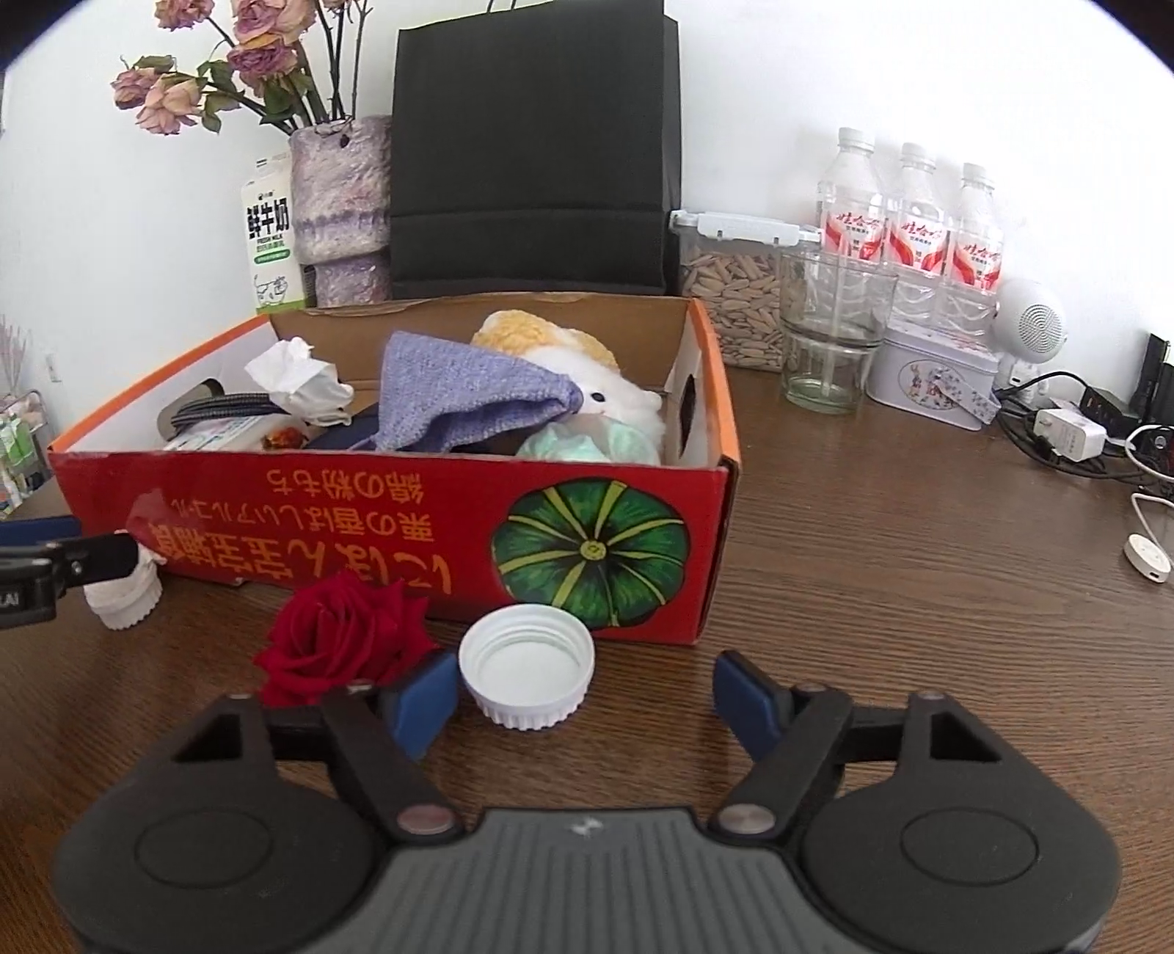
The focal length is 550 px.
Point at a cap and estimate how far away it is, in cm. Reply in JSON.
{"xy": [527, 657], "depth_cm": 16.1}
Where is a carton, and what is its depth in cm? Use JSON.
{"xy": [613, 544], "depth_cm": 15.9}
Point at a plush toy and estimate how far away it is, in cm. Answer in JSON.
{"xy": [569, 352], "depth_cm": 24.9}
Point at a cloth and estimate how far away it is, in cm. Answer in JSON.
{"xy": [446, 395], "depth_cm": 19.1}
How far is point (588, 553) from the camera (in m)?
0.16
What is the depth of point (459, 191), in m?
0.40
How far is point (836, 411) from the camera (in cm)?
35.6
